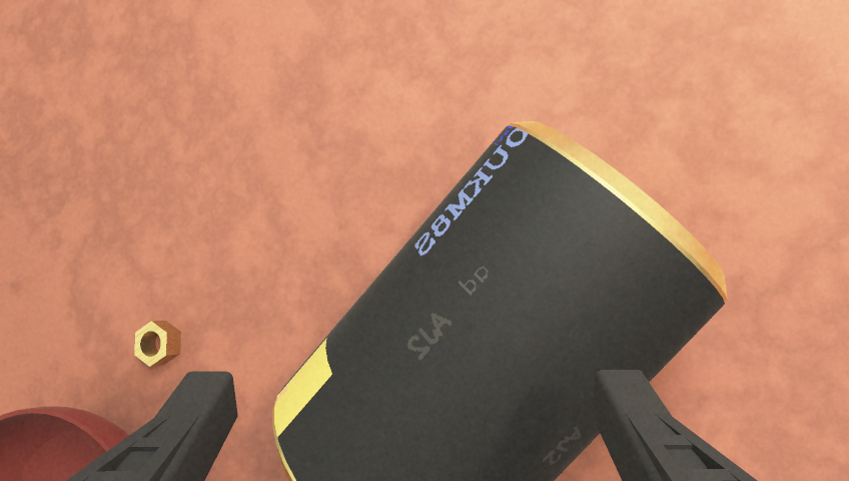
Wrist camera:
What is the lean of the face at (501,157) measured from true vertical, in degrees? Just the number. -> 44
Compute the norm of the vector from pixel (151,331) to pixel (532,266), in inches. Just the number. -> 7.1
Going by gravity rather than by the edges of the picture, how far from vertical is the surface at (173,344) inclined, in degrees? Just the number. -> 0
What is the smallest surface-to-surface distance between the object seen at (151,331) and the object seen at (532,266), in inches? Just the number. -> 3.2
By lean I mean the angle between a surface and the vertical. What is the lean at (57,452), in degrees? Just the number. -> 90
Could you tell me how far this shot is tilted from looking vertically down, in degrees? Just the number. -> 19
